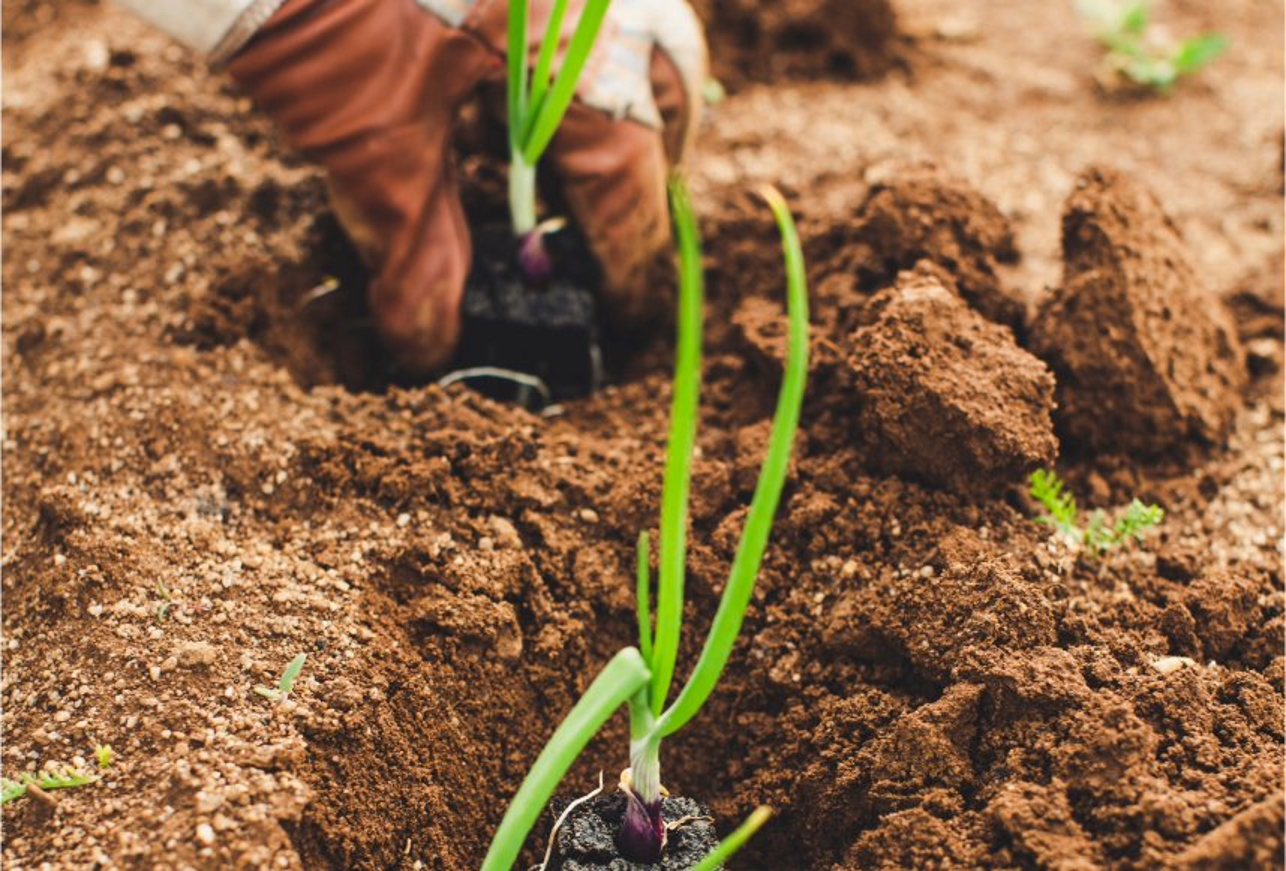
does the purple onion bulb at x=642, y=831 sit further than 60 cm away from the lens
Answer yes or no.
no

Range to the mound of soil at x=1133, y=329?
about 36.6 cm

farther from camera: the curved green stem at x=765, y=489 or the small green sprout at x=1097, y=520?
the small green sprout

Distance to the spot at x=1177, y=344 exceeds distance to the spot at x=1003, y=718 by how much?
about 6.9 cm

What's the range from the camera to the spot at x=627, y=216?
about 39.9 cm

